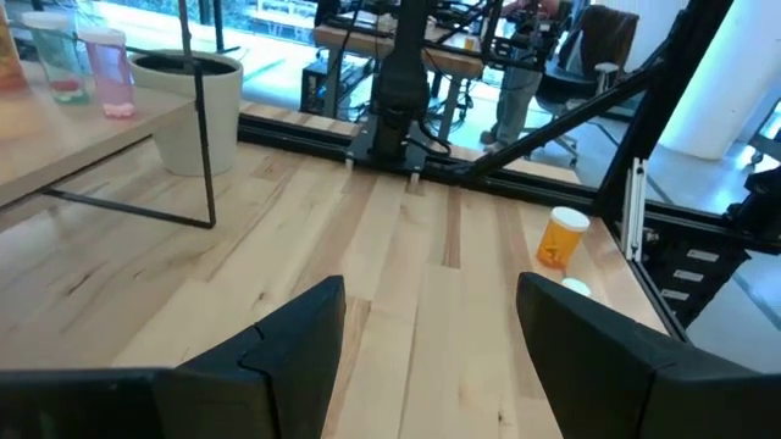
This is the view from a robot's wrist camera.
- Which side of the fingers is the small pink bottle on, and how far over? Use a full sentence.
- Laterally, the small pink bottle lies away from the gripper tips by 22 cm to the left.
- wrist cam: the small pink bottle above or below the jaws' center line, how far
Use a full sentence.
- In the gripper frame, the vertical correction needed to align with the small pink bottle is 7 cm up.
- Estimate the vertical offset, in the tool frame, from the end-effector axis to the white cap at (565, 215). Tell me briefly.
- Move the gripper 10 cm down.
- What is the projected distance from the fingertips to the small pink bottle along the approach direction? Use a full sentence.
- Ignoring sideways offset, the small pink bottle is ahead of the fingertips along the approach axis by 21 cm.
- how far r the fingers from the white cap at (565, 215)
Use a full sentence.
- The white cap at (565, 215) lies roughly 42 cm from the fingertips.
